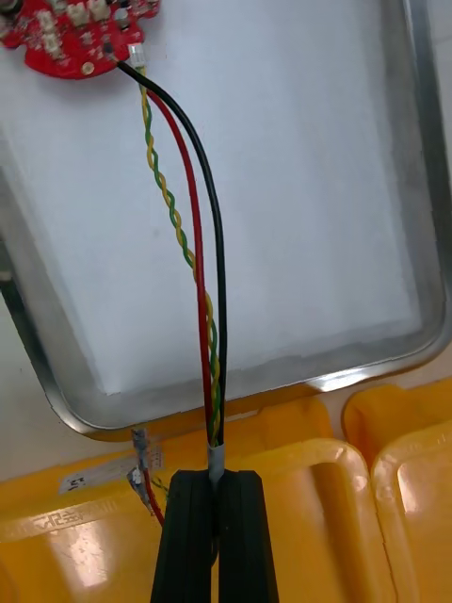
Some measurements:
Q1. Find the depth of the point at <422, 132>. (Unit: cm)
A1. About 19.3 cm.

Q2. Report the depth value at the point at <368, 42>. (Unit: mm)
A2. About 205 mm.

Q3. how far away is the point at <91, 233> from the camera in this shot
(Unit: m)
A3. About 0.231 m.

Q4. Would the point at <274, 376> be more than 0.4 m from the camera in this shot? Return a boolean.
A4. False

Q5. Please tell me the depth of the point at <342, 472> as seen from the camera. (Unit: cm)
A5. About 20.3 cm.

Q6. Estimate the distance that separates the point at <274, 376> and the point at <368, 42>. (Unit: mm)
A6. About 201 mm.

